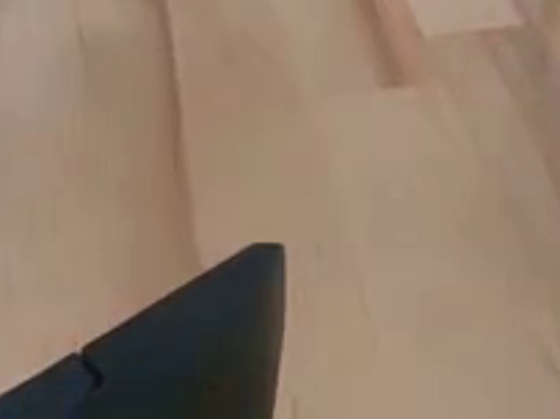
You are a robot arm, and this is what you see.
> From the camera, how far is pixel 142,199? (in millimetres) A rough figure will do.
285mm.
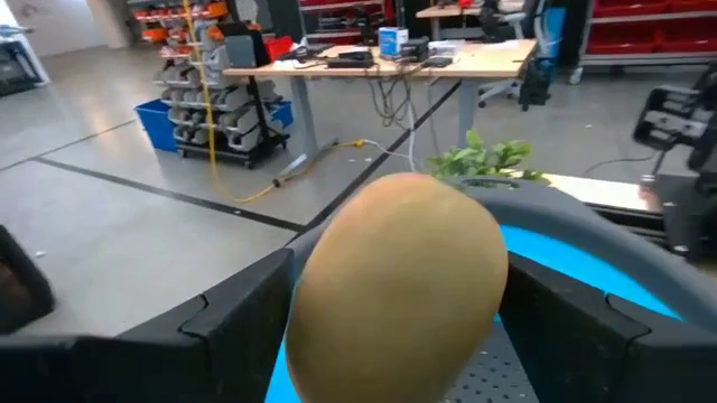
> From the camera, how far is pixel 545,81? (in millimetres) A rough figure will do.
1711mm.
